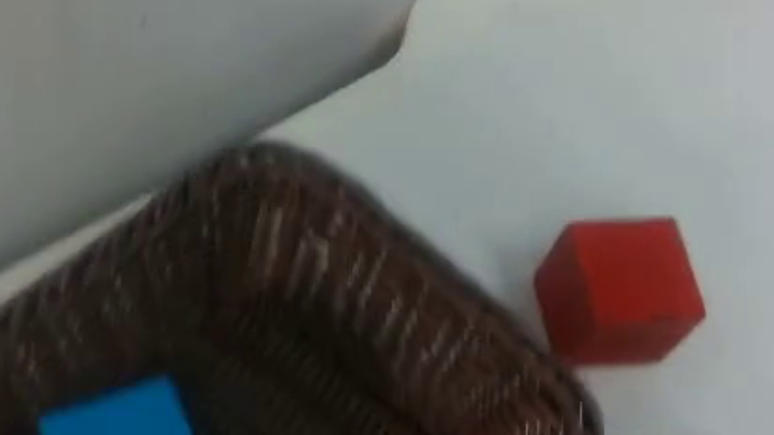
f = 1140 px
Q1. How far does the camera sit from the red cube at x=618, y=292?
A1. 47.2 centimeters

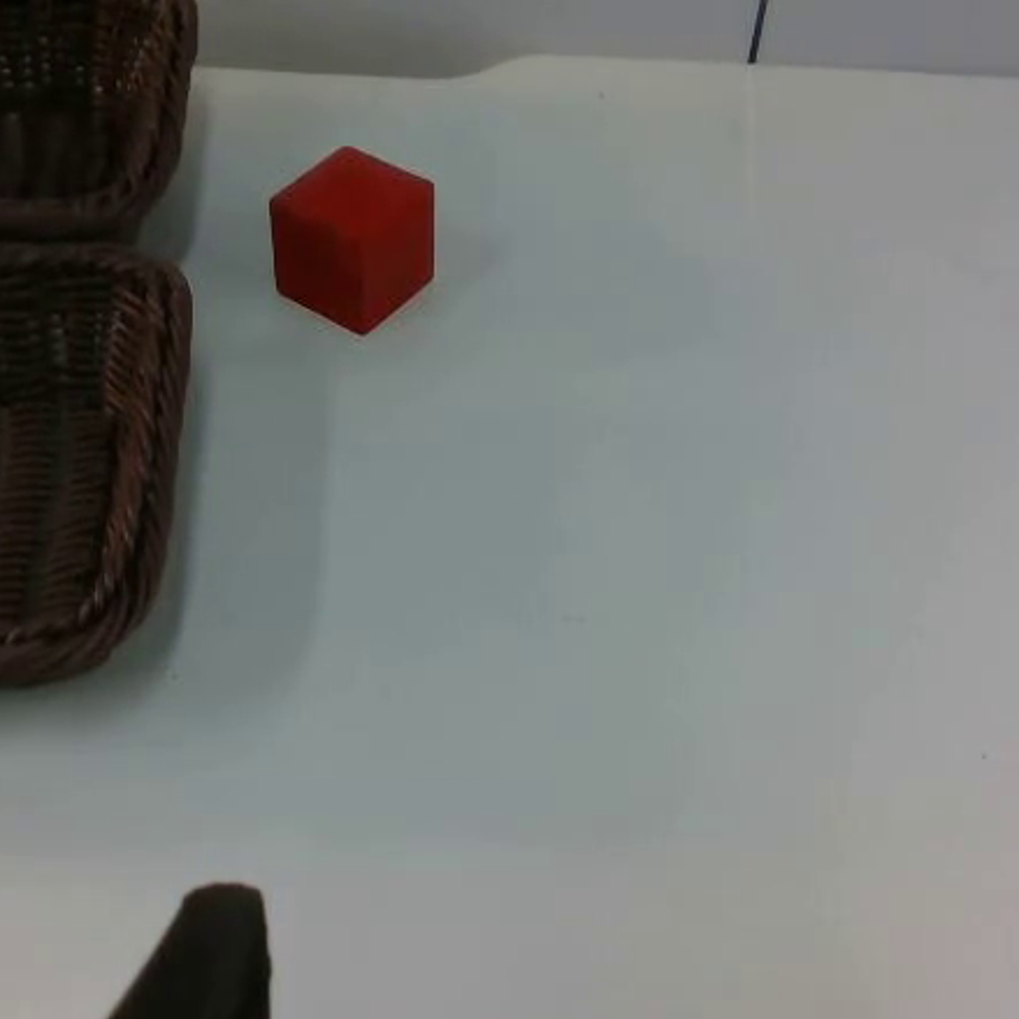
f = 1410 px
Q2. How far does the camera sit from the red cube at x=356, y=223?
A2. 56.3 centimeters

